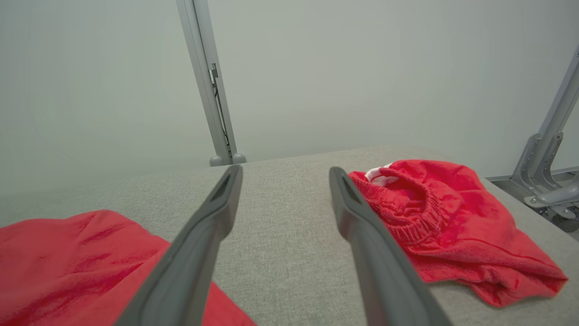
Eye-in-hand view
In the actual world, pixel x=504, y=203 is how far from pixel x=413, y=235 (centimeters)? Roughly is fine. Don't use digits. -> Nineteen centimetres
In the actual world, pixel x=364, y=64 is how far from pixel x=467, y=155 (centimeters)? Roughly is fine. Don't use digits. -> Forty-eight centimetres
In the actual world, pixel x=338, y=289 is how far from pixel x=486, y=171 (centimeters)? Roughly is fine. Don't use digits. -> Eighty-five centimetres
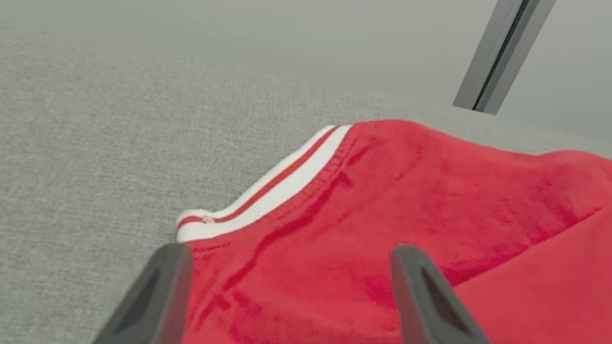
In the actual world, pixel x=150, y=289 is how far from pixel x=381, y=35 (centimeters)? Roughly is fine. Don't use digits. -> Sixty-two centimetres
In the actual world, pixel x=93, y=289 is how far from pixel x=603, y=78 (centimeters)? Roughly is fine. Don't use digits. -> Seventy centimetres
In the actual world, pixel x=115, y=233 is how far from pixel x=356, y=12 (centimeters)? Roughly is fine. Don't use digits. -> Fifty-one centimetres
